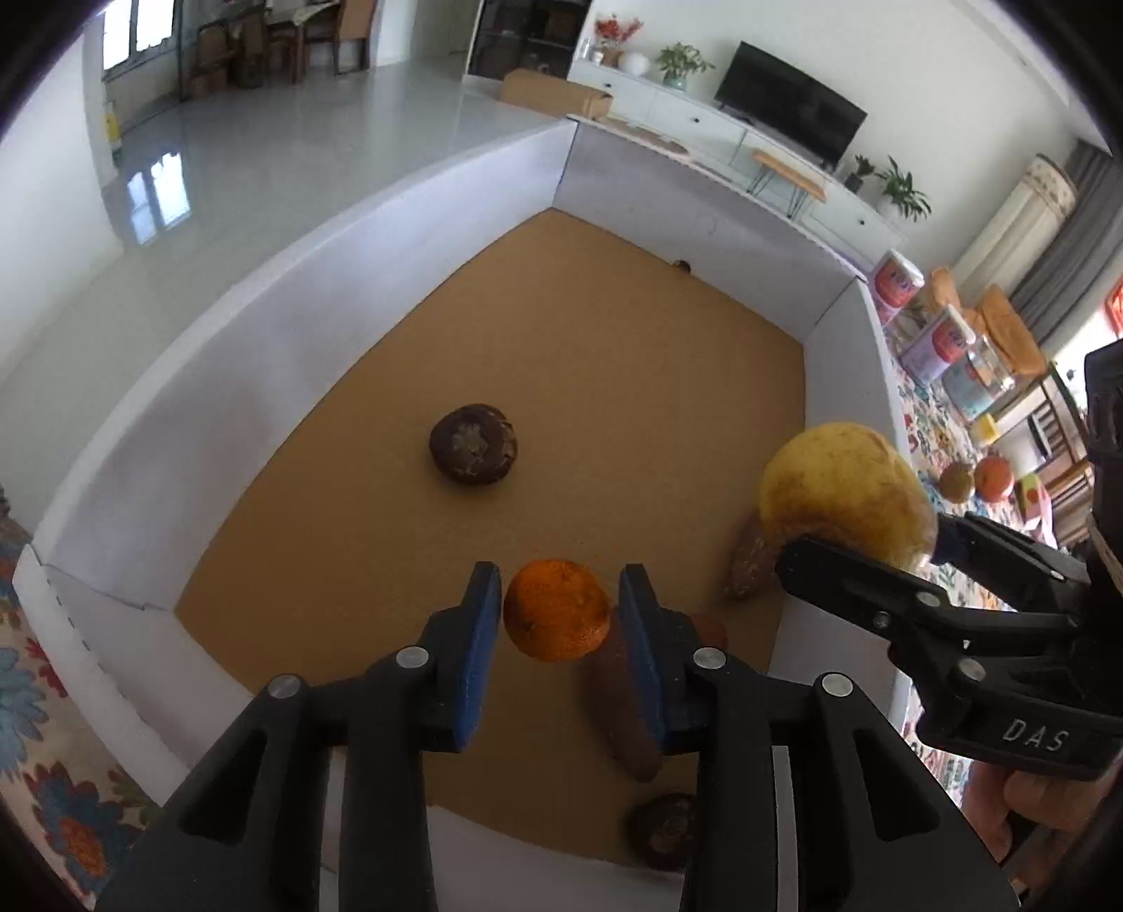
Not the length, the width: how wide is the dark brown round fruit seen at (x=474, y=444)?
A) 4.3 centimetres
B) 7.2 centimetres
A)
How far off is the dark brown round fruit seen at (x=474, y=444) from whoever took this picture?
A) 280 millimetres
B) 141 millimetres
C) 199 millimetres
C)
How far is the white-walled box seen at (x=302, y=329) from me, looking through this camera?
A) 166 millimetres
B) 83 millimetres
A)
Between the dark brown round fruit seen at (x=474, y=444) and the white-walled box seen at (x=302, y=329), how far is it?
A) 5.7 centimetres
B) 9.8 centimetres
B)
